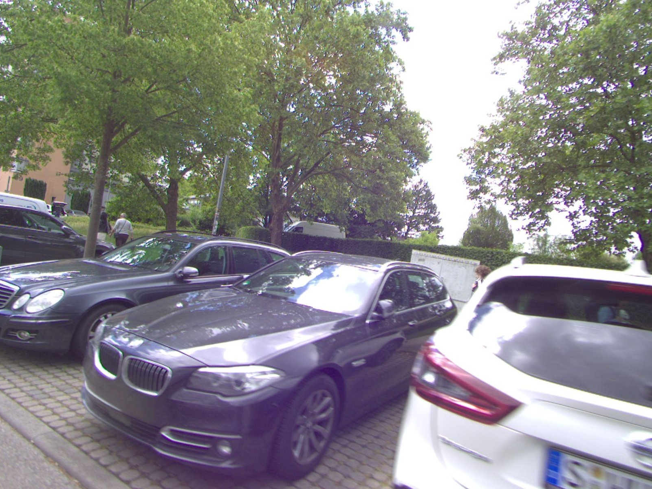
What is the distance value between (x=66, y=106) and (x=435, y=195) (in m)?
48.1

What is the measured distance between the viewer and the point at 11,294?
408 cm

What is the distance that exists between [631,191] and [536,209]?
3.03 metres

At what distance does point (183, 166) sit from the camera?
10.1m

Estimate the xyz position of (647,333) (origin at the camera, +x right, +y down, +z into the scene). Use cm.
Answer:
(118, 31, 142)

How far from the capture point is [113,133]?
8912 millimetres

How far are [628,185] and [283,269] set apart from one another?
33.1 feet

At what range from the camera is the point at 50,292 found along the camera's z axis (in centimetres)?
403

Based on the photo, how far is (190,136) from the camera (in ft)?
25.0

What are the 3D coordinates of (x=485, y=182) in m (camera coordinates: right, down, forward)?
(6.54, -2.44, 16.27)

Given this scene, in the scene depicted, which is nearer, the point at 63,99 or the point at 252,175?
the point at 63,99

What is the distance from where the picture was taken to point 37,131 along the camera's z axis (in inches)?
1018

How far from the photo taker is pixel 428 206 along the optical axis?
163ft

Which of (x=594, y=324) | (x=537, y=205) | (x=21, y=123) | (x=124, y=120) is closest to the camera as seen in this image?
(x=594, y=324)

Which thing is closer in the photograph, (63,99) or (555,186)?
(63,99)

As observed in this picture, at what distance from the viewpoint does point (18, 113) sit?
25037mm

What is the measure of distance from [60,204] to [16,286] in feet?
160

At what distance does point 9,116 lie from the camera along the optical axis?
21.6m

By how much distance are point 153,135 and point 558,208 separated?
537 inches

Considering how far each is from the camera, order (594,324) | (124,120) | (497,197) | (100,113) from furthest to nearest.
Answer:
(497,197) > (124,120) > (100,113) > (594,324)

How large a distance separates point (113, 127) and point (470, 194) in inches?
537

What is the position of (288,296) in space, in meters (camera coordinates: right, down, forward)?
(-0.46, 0.63, 4.98)

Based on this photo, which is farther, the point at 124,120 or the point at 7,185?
the point at 7,185
